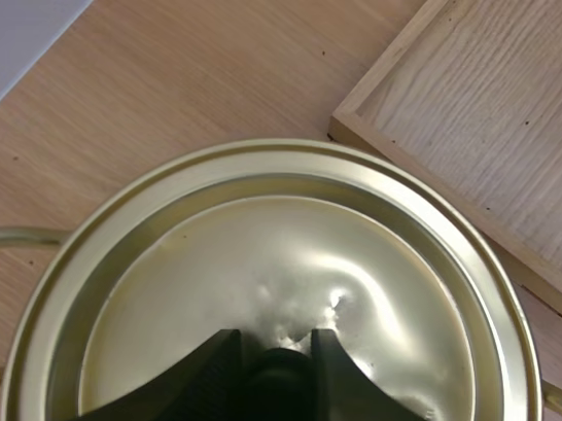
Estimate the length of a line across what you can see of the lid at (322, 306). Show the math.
Physical size: about 16.0 cm
Opposite edges: (44, 277), (528, 328)
Size in the image = sqrt((528 - 44)^2 + (328 - 277)^2) = 487 px
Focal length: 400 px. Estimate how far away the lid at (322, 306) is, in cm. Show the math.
Depth = focal length * physical size / size in the image = 400 * 16.0 / 487 = 13.1 cm
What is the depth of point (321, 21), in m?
0.222
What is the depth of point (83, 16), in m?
0.217
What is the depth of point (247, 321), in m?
0.141
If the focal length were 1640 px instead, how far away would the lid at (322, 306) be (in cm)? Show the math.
Depth = focal length * physical size / size in the image = 1640 * 16.0 / 487 = 53.9 cm
